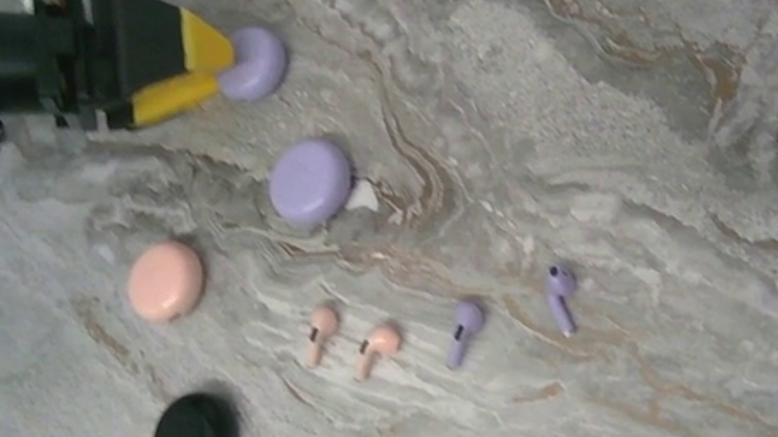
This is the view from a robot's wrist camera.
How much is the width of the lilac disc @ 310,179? 4.9 cm
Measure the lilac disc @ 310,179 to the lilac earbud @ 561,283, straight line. 15.4 cm
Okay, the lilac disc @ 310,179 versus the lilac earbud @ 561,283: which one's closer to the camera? the lilac earbud
